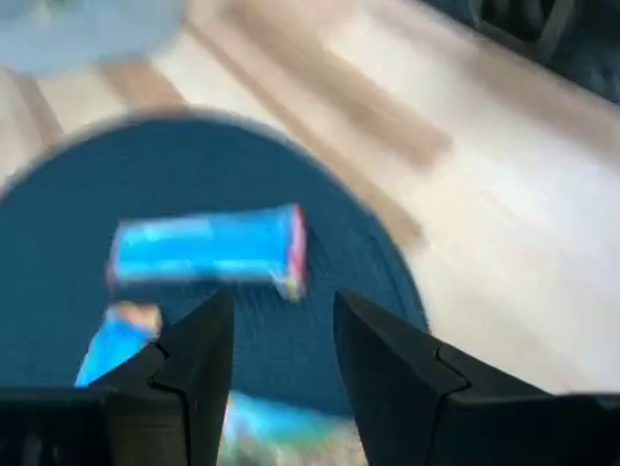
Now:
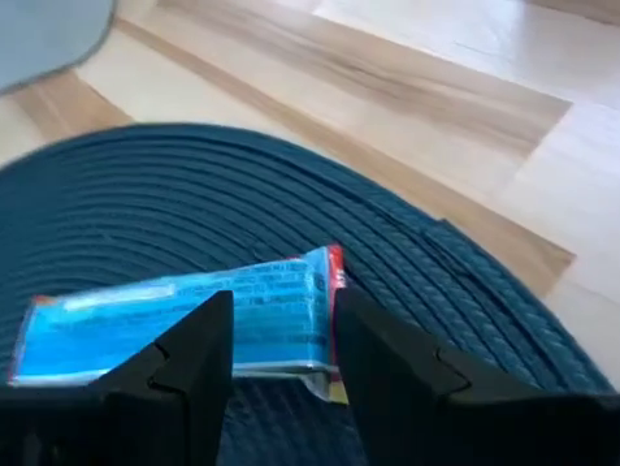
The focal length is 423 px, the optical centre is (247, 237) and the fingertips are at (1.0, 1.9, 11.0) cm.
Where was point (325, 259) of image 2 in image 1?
[291, 212]
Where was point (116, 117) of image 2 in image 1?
[177, 100]
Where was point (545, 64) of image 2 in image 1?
[450, 112]
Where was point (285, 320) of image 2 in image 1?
[265, 248]
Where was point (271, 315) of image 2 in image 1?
[258, 246]
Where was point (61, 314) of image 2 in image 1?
[143, 235]
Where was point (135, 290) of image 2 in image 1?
[186, 223]
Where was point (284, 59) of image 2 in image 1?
[292, 73]
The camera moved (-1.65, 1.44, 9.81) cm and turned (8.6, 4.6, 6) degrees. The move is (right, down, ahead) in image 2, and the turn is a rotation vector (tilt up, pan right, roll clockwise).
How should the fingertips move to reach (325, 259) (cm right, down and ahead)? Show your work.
Same point in image 1: (291, 212)
Lens distortion: small
Corrected for the turn = (291, 212) rotated by (-8.6, -4.6, -6) degrees = (257, 273)
Parallax in x = 257 - 325 = -68 px
Pixels from centre = 257 - 247 = 10 px
Depth = (focal length * move right - pixels from centre * move ahead) / parallax = (423 * (-1.65) - 10 * 9.81) / (-68) = (-697.95 - 98.1) / (-68) = -796.05 / (-68) = 11.7 cm
Right of the camera = (x - centre x) * depth / focal length = (325 - 247) * 11.7 / 423 = 2.2 cm
Down from the camera = (y - centre y) * depth / focal length = (259 - 237) * 11.7 / 423 = 0.6 cm
Offset = (right, down, depth) - fingertips = (2.2, 0.6, 11.7) - (1.0, 1.9, 11.0) = (1.2, -1.3, 0.7) cm
Would the fingertips close on that exact spot? maybe
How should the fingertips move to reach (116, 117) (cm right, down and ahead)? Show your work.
Same point in image 1: (177, 100)
Lens distortion: small
Corrected for the turn = (177, 100) rotated by (-8.6, -4.6, -6) degrees = (134, 175)
Parallax in y = 175 - 117 = 58 px
Pixels from centre = 175 - 237 = -62 px
Depth = (focal length * move down - pixels from centre * move ahead) / parallax = (423 * 1.44 - (-62) * 9.81) / 58 = (609.12 - (-608.22)) / 58 = 1217.34 / 58 = 21.0 cm
Right of the camera = (x - centre x) * depth / focal length = (116 - 247) * 21.0 / 423 = -6.5 cm
Down from the camera = (y - centre y) * depth / focal length = (117 - 237) * 21.0 / 423 = -6.0 cm
Offset = (right, down, depth) - fingertips = (-6.5, -6.0, 21.0) - (1.0, 1.9, 11.0) = (-7.5, -7.9, 10.0) cm
Would the fingertips close on that exact spot? no
